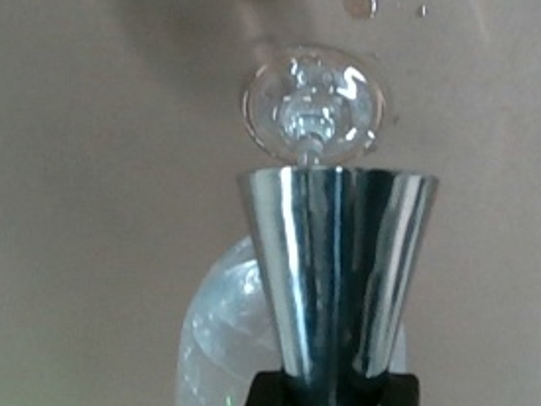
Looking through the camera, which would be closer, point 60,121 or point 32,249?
point 60,121

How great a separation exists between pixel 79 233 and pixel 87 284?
42mm

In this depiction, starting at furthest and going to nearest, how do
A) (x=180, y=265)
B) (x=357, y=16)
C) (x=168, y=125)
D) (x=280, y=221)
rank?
1. (x=180, y=265)
2. (x=168, y=125)
3. (x=357, y=16)
4. (x=280, y=221)

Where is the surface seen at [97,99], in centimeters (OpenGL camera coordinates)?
(-8.2, 5.0, -38.1)

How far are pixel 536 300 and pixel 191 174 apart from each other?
0.724 ft

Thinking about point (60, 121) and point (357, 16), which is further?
point (60, 121)

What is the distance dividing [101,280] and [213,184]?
0.347ft

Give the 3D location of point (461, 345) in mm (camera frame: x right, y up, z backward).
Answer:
(124, -93, -489)

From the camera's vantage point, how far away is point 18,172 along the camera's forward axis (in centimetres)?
41.7

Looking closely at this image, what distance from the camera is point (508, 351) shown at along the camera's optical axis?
1.602 ft

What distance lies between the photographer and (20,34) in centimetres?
36.0

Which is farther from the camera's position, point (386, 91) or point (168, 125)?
point (168, 125)

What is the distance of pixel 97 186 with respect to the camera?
1.375 ft

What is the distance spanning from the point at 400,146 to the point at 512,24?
0.086 meters

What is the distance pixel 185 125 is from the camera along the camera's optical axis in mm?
386

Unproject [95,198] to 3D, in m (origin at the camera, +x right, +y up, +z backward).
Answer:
(-0.092, 0.003, -0.425)

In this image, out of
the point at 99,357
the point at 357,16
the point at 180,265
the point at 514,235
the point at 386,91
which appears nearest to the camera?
the point at 357,16

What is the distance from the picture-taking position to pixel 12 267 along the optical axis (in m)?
0.467

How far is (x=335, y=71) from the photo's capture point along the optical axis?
355 mm

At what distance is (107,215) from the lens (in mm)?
434

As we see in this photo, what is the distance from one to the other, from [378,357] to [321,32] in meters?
0.221

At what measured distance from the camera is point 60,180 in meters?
0.418

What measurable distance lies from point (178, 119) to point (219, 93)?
2.7 cm
